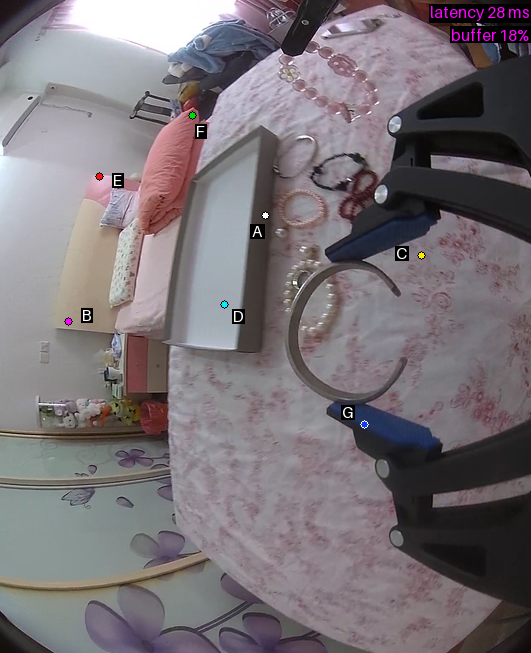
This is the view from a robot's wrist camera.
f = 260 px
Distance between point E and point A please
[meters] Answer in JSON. {"estimate_m": 2.58}
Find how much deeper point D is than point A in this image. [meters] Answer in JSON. {"estimate_m": 0.06}
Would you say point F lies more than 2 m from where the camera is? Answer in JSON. {"estimate": false}
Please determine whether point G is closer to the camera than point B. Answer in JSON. {"estimate": true}
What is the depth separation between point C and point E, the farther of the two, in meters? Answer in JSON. {"estimate_m": 1.63}
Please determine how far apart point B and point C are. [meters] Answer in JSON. {"estimate_m": 2.28}
